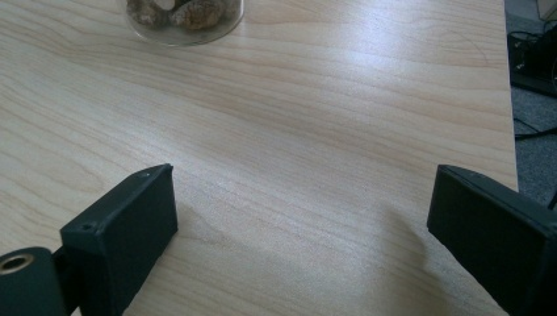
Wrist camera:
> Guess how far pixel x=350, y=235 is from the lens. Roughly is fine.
10 cm.
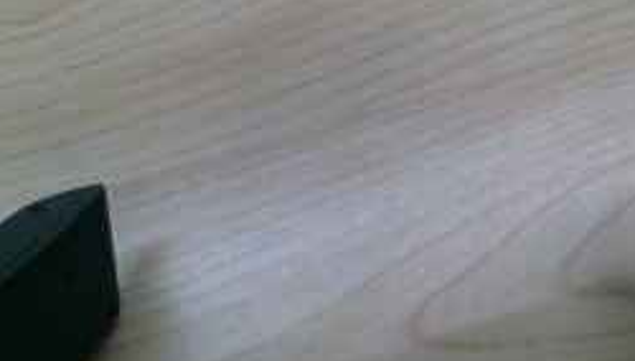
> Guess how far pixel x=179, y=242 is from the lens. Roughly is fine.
10 cm.
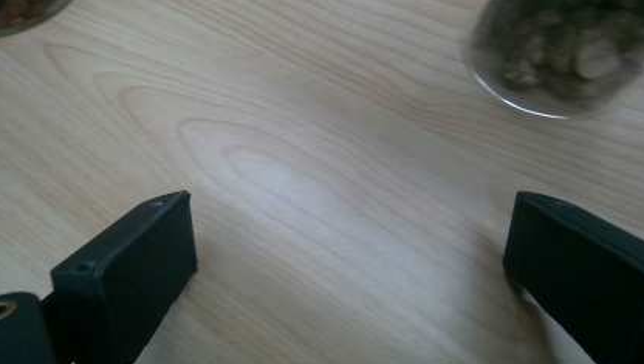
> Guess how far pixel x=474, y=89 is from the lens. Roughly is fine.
13 cm.
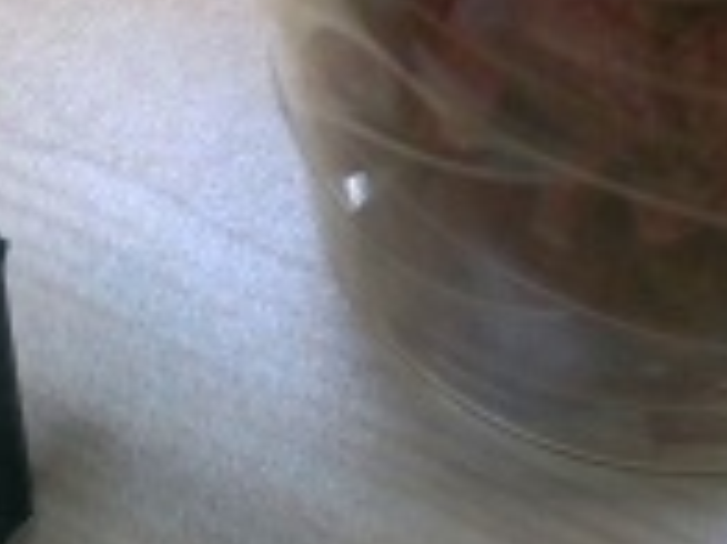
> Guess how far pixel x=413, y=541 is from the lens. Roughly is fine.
10 cm.
